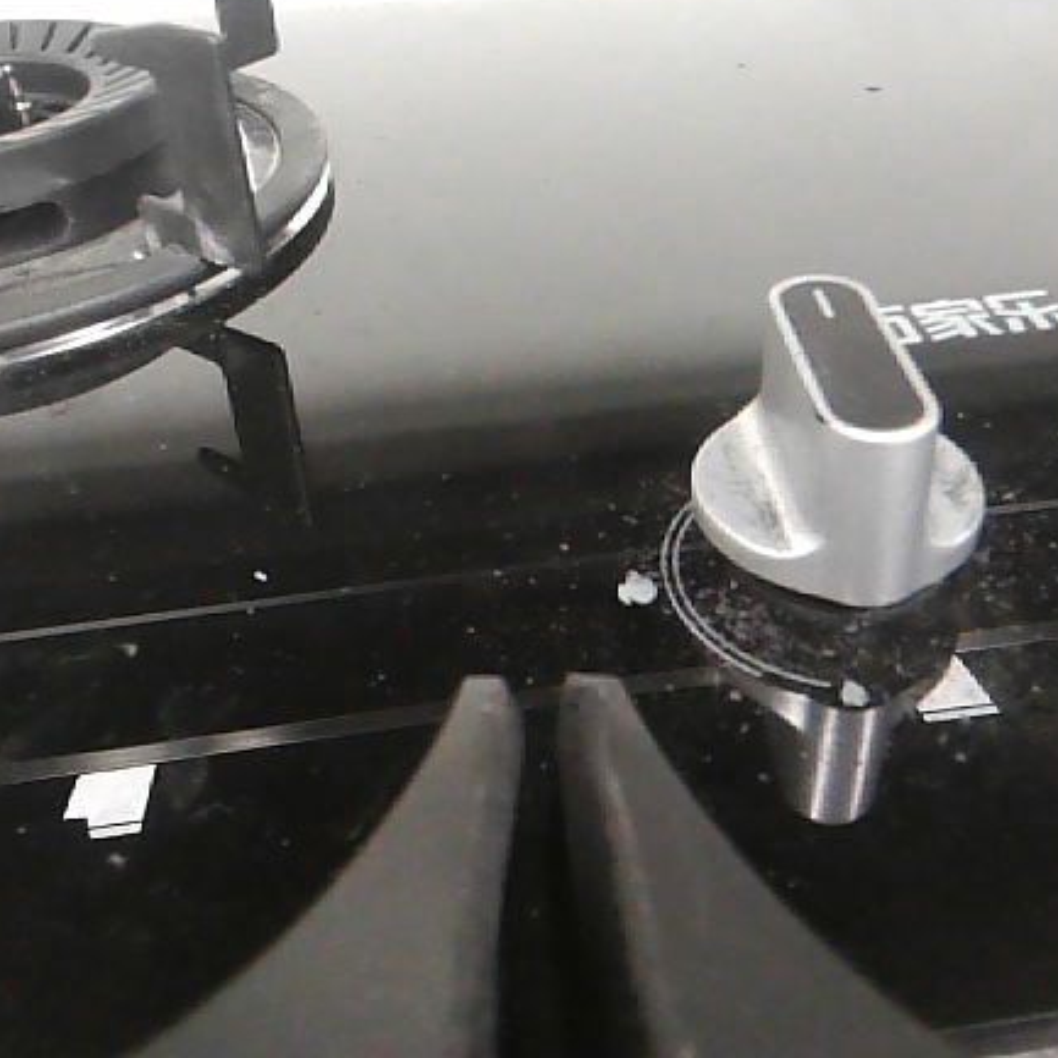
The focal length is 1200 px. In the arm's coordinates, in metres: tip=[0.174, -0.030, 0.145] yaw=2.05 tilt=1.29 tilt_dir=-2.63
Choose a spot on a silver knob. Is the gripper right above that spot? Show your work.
Silver knob: at (829, 489)
Where the gripper would land: (555, 964)
Gap right in the picture ≈ 0.038 m
Gap up in the picture ≈ 0.052 m
Picture right, in the arm's axes = (cos(yaw), sin(yaw)) = (cos(2.05), sin(2.05)) = (-0.461, 0.887)
Picture up, in the arm's axes = (-sin(yaw), cos(yaw)) = (-0.887, -0.461)
Move = gap right × picture right + gap up × picture up = 0.038 × (-0.461, 0.887) + 0.052 × (-0.887, -0.461) = (-0.064, 0.010) m
Target = tip + move = (0.174, -0.030) + (-0.064, 0.010) = (0.110, -0.020) m
Distance to move = √((-0.064)² + 0.010²) = 0.065 m
Lined up (within 0.02 m)? 0.065 ≥ 0.02, so no
